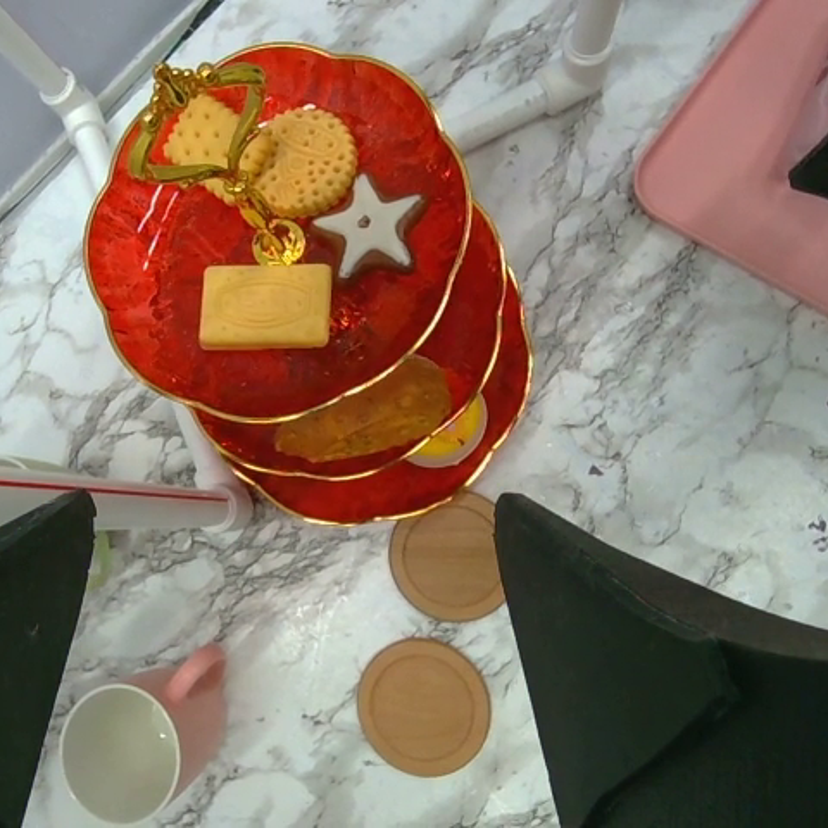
If the camera wanted to lean toward the pink mug, which way would it lean, left or right?
[1] right [2] left
Answer:
[2]
Suppose the round cookie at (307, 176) stays put and the pink mug gets nudged away from it. Seen from the camera, does the pink mug slide right or left?
[1] right [2] left
Answer:
[2]
Would it be correct to say the pink mug sits farther from the lens than the round cookie?
[1] no [2] yes
Answer:
[2]
Suppose someone stood far beyond both objects, looking straight back toward the camera. Which would be nearer to them, the round cookie or the pink mug?
[1] the round cookie [2] the pink mug
Answer:
[2]
